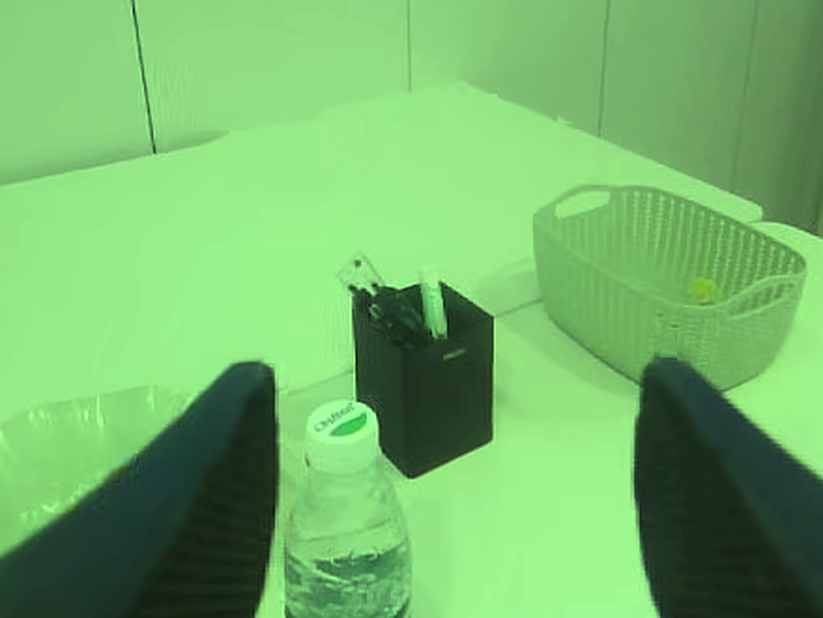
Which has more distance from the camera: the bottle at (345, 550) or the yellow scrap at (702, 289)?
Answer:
The yellow scrap
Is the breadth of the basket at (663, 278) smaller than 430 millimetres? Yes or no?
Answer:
Yes
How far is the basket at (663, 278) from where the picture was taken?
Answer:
856 millimetres
